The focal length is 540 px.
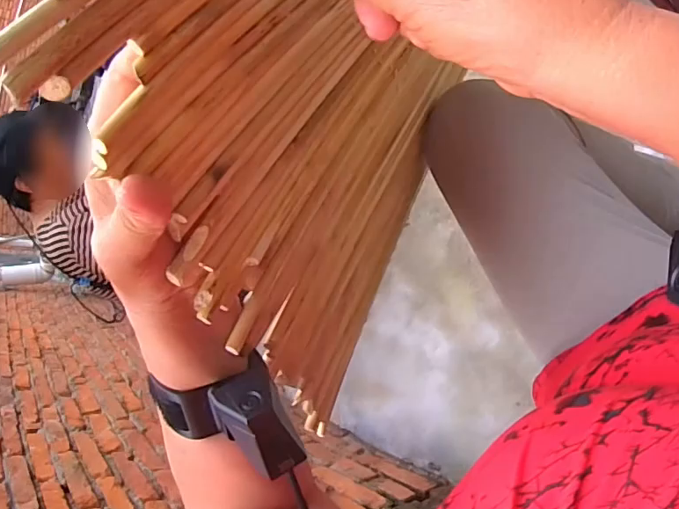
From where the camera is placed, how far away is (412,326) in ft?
3.934

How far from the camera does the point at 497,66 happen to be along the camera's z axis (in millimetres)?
154

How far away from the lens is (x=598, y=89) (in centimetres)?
14.2

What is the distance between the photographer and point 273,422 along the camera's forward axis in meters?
0.267

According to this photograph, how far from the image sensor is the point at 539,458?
0.731ft

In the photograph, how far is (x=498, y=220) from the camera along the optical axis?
0.497m

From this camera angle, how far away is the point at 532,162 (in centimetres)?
45.4

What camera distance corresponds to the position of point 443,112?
521 mm

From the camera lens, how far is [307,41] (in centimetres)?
27.2
